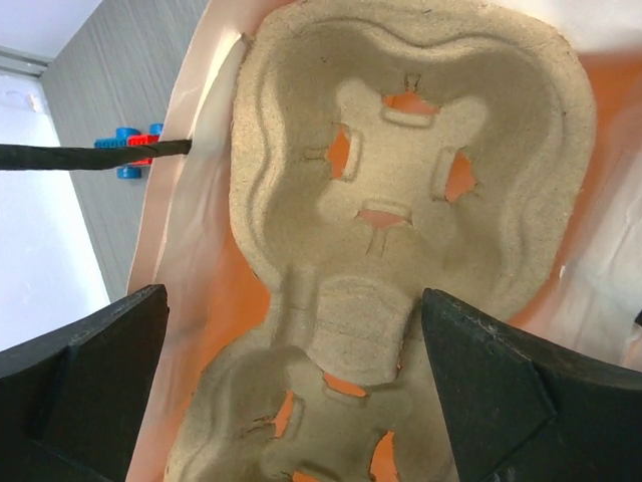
Query: What's the camera depth reading for the point at (120, 83)? Report lengths in m.
Result: 0.550m
Query: How far away does the point at (22, 337) sit from the point where this was shot? Report lengths in m.
Result: 0.524m
Query: The point at (104, 368) vs the point at (5, 423): is the first one nearer the camera? Reply YES or NO.
Result: NO
Query: Assess if the point at (103, 67) is at a larger distance from the camera than the point at (605, 455). Reply YES or NO.
Result: YES
Query: what is distance of the point at (261, 119) to the camera
Report lengths in m.
Result: 0.135m
